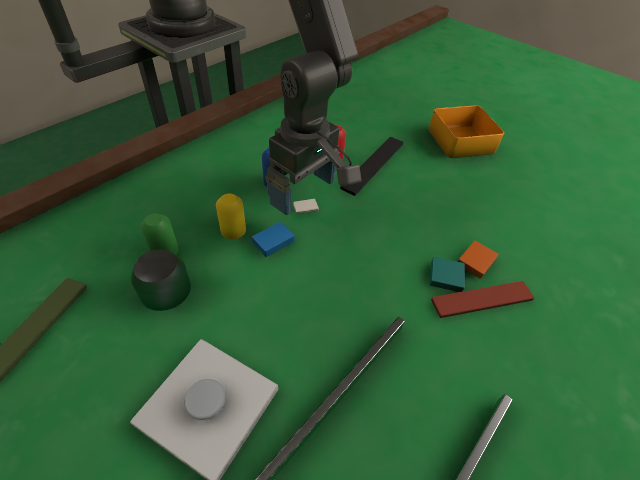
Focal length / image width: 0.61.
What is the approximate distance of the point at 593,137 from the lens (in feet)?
2.906

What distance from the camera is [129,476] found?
40.7cm

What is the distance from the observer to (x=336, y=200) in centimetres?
70.1

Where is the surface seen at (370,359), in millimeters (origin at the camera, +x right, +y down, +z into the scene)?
(61, 145, 483)

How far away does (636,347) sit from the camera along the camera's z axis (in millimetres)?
540

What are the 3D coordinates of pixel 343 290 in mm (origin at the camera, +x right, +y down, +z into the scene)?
(34, 73, 575)

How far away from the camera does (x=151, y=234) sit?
54.8 centimetres

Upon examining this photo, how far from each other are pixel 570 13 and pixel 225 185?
2126 mm

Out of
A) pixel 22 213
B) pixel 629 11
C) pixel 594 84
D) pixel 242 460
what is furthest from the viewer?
pixel 629 11

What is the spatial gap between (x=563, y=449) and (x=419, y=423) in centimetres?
16.2

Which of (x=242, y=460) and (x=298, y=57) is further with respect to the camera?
(x=298, y=57)

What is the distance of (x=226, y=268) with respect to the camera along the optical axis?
589 mm

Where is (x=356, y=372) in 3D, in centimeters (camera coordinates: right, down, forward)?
(4.3, 15.7, 47.1)

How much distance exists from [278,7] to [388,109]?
7.772 feet

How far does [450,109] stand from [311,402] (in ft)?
2.176

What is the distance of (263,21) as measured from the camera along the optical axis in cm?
277.9

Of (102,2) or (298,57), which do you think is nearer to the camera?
(298,57)

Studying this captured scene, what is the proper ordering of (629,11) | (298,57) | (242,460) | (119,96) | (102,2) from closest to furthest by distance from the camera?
1. (242,460)
2. (298,57)
3. (629,11)
4. (102,2)
5. (119,96)

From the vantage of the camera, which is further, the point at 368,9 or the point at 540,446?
the point at 368,9

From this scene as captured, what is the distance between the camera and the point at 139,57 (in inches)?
31.55

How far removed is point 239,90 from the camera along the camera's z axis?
928 millimetres

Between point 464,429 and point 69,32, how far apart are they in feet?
2.852

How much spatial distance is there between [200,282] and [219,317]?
0.219 feet
